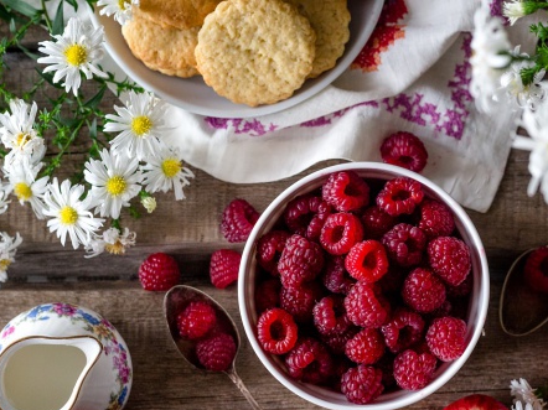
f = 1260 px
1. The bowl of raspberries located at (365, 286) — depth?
0.620 m
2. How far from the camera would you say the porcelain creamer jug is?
0.660 m
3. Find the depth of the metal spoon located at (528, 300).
0.691 m
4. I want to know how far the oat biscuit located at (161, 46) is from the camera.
0.660 m
